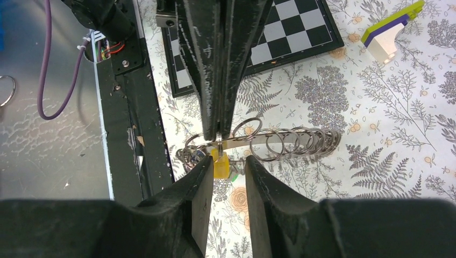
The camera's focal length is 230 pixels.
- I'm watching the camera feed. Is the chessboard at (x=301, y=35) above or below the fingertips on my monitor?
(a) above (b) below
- a
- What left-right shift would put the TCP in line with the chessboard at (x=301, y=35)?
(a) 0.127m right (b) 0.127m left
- a
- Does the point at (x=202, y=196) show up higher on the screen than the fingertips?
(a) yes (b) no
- b
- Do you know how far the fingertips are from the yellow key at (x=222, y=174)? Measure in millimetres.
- 27mm
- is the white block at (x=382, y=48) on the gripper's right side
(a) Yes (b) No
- a
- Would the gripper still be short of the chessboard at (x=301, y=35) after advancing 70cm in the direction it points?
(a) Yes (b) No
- b
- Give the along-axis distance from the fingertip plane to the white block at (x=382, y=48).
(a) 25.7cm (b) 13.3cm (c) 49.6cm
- a
